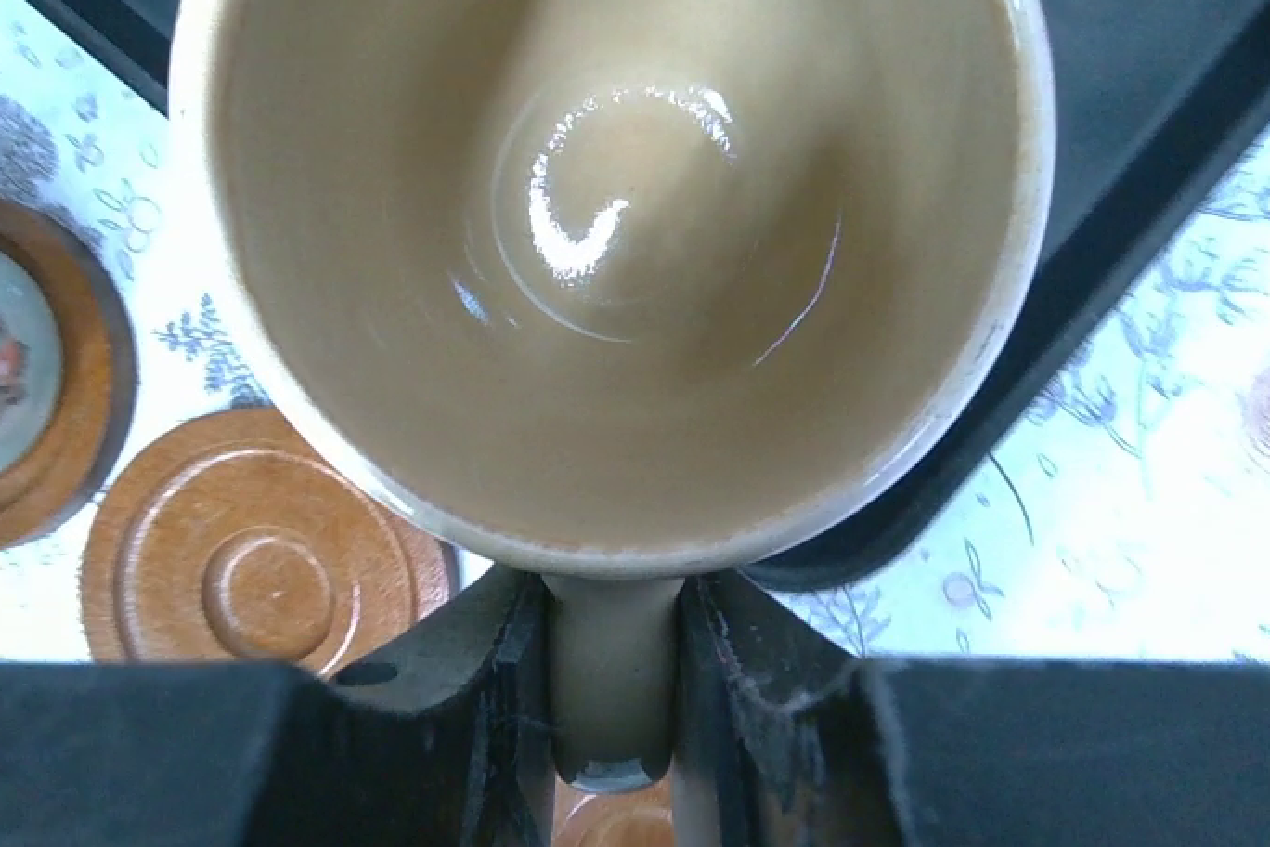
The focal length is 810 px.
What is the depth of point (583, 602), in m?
0.097
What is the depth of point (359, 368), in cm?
9.7
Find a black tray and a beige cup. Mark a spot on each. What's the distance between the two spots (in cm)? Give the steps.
Black tray: at (1187, 45), depth ~ 21.1 cm
Beige cup: at (619, 212), depth ~ 14.0 cm
Offset across the image ~ 16.4 cm
Depth offset = 21.1 - 14.0 = 7.1 cm
Straight-line distance = sqrt(offset across the image**2 + depth offset**2) = sqrt(16.4**2 + 7.1**2) = 17.9 cm
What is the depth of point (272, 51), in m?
0.085
